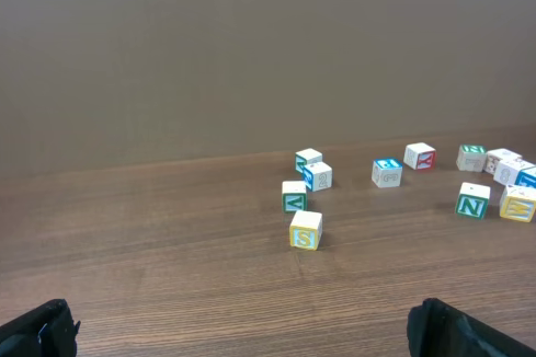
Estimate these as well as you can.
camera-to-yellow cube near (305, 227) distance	37.8 cm.
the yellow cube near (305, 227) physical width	3.5 cm.
